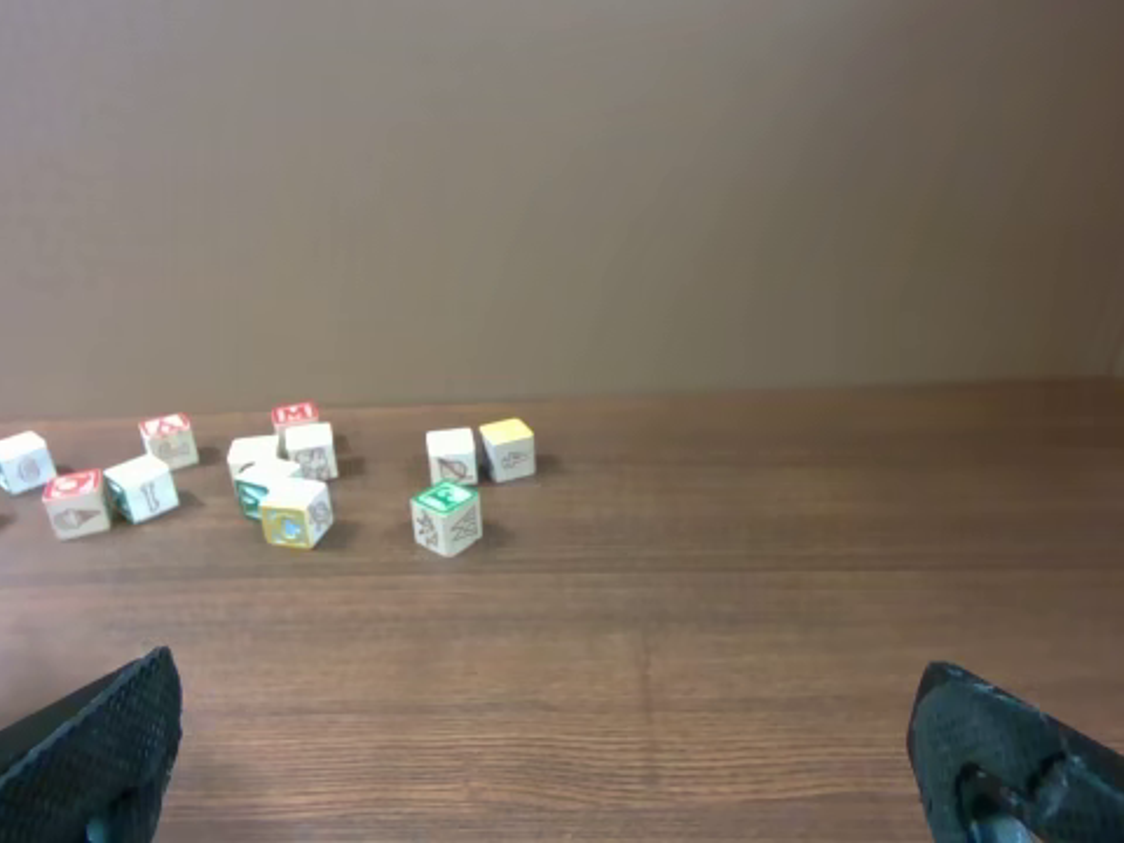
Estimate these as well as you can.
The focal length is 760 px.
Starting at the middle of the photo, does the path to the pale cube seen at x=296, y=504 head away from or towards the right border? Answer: away from
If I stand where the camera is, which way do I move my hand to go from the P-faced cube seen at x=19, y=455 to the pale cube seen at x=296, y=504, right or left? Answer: right
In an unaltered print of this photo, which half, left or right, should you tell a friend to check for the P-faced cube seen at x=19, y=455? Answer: left
